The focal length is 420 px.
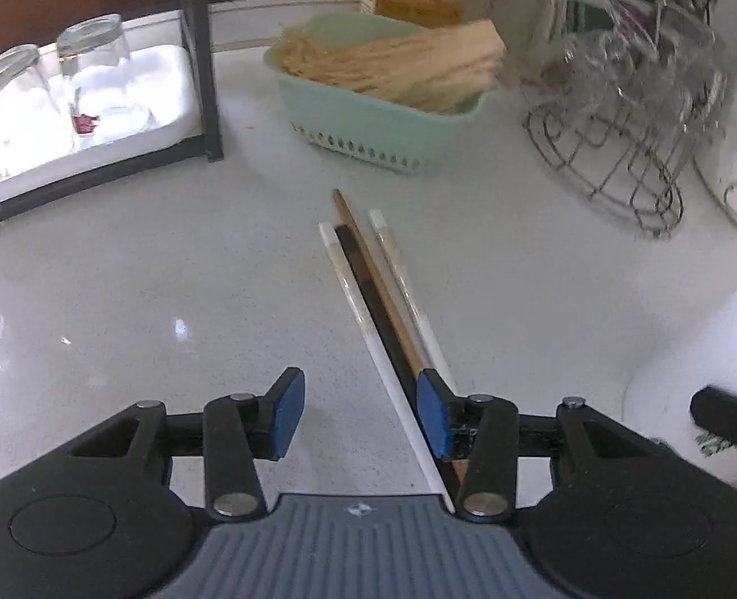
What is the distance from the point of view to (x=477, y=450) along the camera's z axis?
0.253 ft

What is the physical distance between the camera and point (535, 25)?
11.66 inches

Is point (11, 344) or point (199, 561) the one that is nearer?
point (199, 561)

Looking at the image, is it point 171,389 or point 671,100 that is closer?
point 171,389

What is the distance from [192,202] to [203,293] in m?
0.07

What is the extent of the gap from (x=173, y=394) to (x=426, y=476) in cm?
11.6

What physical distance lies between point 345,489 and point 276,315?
8.8cm

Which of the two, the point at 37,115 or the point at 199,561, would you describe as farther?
the point at 37,115

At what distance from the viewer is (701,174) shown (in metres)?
0.36

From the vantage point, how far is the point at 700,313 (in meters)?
0.25

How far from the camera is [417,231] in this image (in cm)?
24.4

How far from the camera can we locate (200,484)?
0.15 metres

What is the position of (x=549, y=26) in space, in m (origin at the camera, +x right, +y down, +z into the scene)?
(0.155, -0.229, 0.283)

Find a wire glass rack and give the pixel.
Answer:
(630, 150)

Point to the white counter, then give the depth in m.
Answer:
(136, 292), 0.196 m

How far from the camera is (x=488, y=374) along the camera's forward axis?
20.0cm

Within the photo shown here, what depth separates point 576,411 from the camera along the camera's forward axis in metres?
0.09

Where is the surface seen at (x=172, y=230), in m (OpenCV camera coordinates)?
(-0.110, -0.038, 0.220)

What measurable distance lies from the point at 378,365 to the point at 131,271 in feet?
0.45
